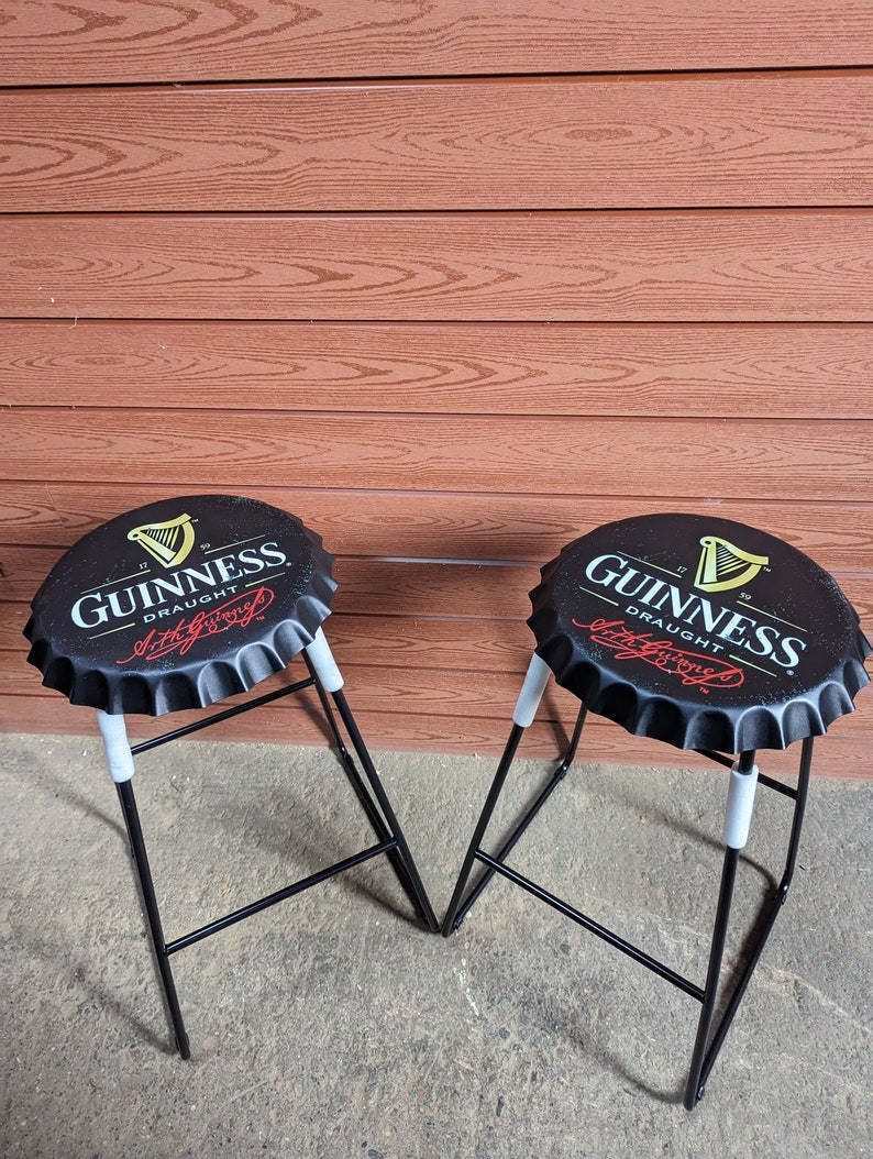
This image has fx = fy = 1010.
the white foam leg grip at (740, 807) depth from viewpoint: 1.26 m
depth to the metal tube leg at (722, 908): 1.32 m
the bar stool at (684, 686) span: 0.74 m
